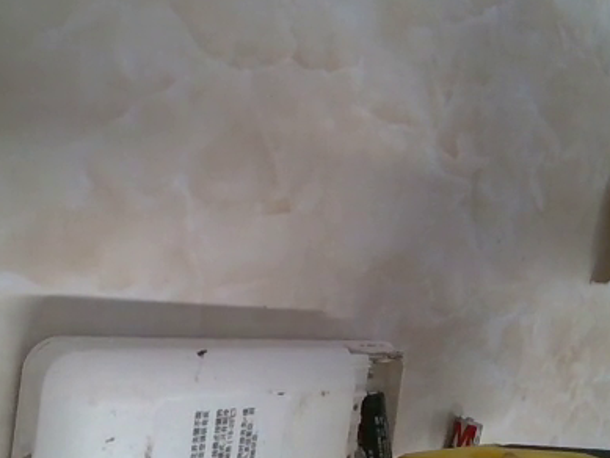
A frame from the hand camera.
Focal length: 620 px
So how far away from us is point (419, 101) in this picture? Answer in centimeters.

22.6cm.

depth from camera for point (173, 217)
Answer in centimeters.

15.8cm from the camera.

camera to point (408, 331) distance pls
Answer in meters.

It's roughly 0.228m from the lens.

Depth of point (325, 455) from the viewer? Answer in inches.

Looks like 6.9in.

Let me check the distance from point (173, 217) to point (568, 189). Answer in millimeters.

Straight line: 215mm.

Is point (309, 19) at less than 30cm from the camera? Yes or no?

Yes

